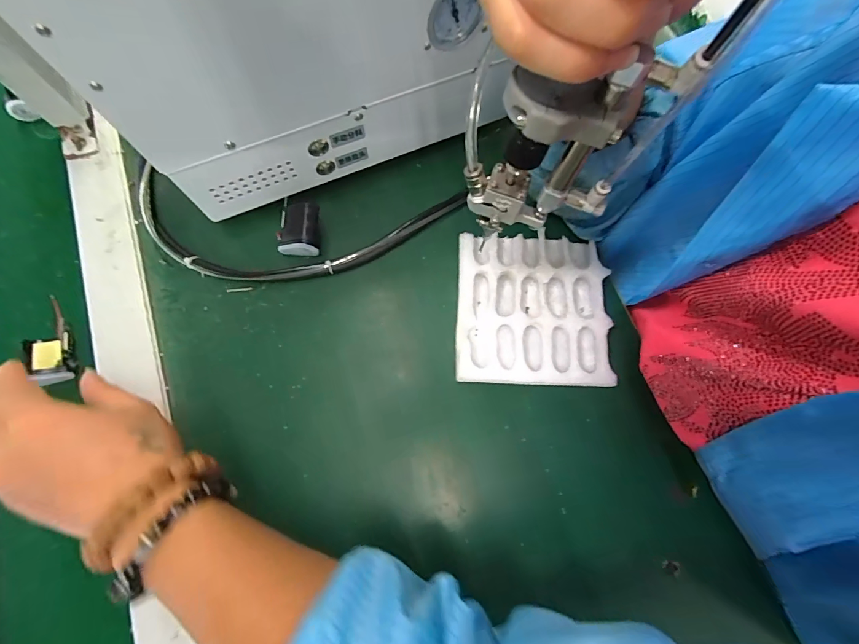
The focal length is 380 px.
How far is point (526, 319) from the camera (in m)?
0.317
